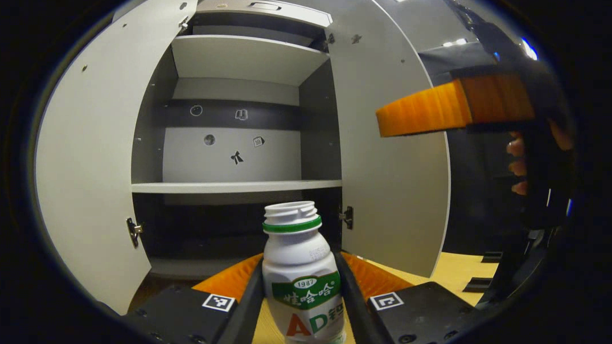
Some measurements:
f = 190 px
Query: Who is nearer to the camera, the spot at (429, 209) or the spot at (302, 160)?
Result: the spot at (429, 209)
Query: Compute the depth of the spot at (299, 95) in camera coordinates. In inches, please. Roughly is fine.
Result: roughly 27 inches
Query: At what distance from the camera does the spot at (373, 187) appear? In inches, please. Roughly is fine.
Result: roughly 14 inches
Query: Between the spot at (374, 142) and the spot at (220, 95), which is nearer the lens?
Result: the spot at (374, 142)
